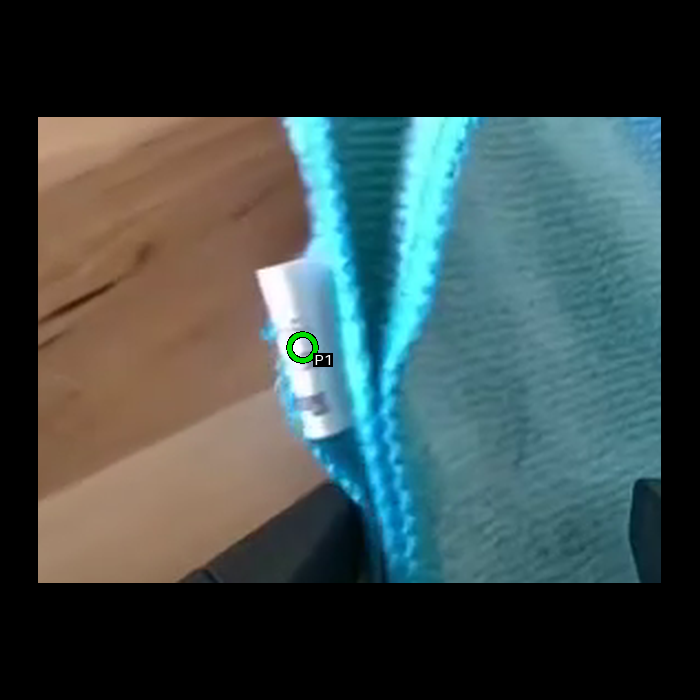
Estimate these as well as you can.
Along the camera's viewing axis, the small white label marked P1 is 9.4 centimeters out.
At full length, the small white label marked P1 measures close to 2.4 centimeters.
